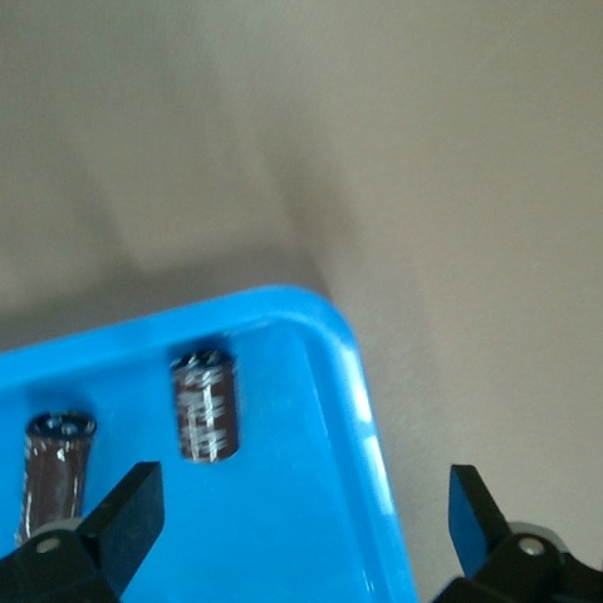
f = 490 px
The horizontal and vertical correction to target the smooth bright-blue rectangular plastic tray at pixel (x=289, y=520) is 0.016 metres to the left and 0.066 metres down.
In the tool frame, the up-or-down offset from the tool line to the dark brown electrolytic capacitor at pixel (x=202, y=373) is 0.029 metres up.
To be level with the dark brown electrolytic capacitor at pixel (x=202, y=373), the gripper must still advance 0.049 metres.
The lateral move that lines the hand up with the dark brown electrolytic capacitor at pixel (x=202, y=373) is 0.048 metres to the left.
